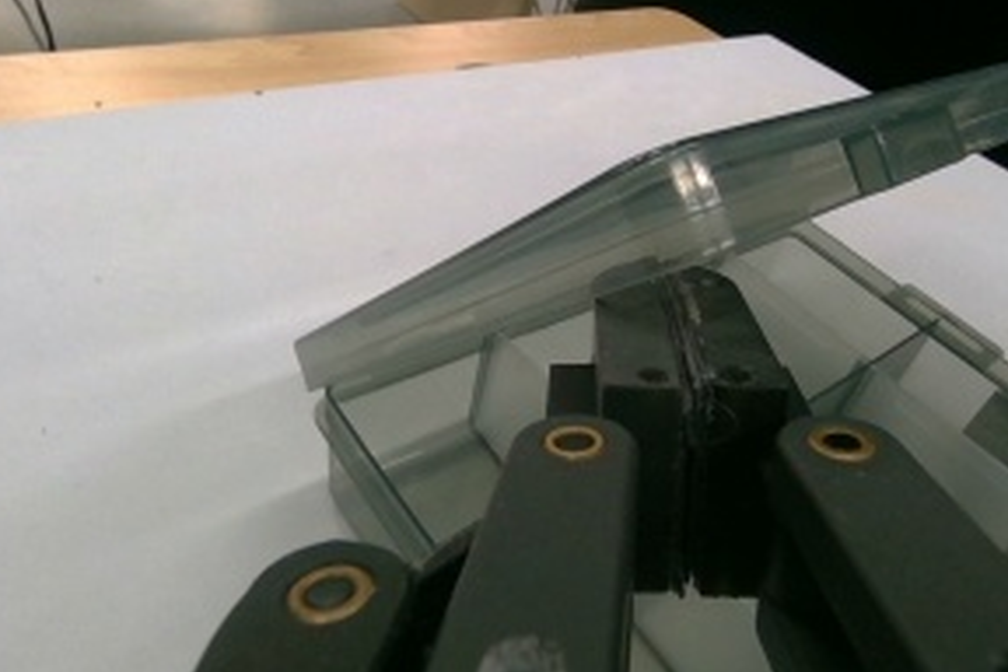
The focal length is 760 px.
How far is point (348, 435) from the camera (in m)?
0.170
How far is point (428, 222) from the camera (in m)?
0.306
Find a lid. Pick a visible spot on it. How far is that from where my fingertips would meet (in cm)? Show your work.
Where the fingertips would meet: pixel (645, 365), depth: about 11.4 cm
Lid: pixel (712, 194), depth: about 8.7 cm
Ahead = object depth - fingertip depth = 8.7 - 11.4 = -2.7 cm
Right of the fingertips: about 0.5 cm
Down from the fingertips: about -2.1 cm
Total distance = sqrt(ahead^2 + right^2 + down^2) = sqrt((-2.7)^2 + 0.5^2 + (-2.1)^2) = 3.5 cm
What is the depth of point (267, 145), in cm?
32.1
